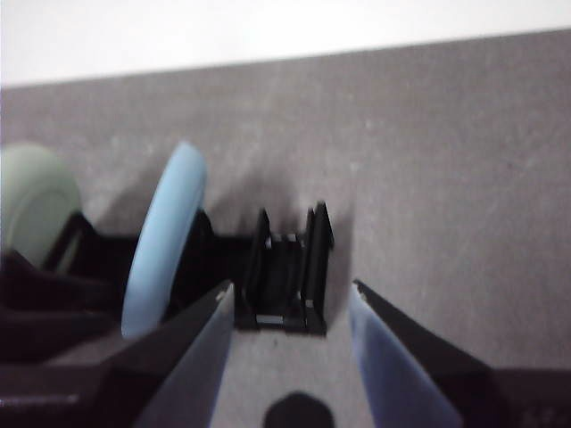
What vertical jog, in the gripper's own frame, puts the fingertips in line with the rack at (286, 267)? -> down by 6.0 inches
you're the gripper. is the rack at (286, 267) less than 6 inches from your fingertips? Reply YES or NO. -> NO
